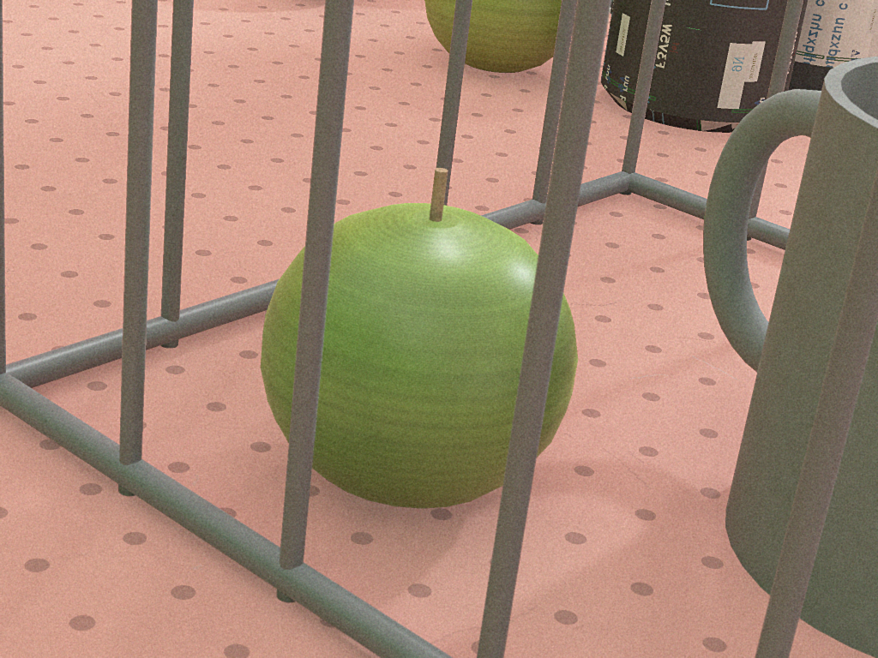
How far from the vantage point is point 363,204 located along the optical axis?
1.510ft

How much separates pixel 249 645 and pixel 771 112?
0.158 meters

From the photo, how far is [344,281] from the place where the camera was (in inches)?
11.05

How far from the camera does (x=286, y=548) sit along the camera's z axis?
269 mm

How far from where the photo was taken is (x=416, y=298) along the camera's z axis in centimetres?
27.6

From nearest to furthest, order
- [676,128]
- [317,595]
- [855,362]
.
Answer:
[855,362]
[317,595]
[676,128]

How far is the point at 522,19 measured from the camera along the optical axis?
579mm

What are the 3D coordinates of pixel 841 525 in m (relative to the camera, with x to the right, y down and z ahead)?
(0.073, 0.036, 0.275)

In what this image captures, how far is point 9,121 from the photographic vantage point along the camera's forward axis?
49.2 cm

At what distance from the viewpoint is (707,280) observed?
1.139ft

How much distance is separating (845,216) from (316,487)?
0.119m

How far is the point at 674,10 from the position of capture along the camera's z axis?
550mm

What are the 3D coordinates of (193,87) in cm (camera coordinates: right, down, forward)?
(-8.9, -8.7, 54.7)

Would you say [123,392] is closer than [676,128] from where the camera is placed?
Yes

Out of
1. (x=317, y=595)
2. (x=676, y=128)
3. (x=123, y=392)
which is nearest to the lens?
(x=317, y=595)

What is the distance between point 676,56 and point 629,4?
0.028 meters

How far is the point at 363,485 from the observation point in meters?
0.288

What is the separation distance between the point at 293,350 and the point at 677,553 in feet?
0.288

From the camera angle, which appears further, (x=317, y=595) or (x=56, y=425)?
(x=56, y=425)

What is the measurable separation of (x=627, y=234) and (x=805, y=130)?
148 millimetres

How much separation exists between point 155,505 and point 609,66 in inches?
13.52

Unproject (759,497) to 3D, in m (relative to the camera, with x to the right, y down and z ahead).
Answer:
(0.062, 0.033, 0.295)

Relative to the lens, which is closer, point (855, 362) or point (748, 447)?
point (855, 362)
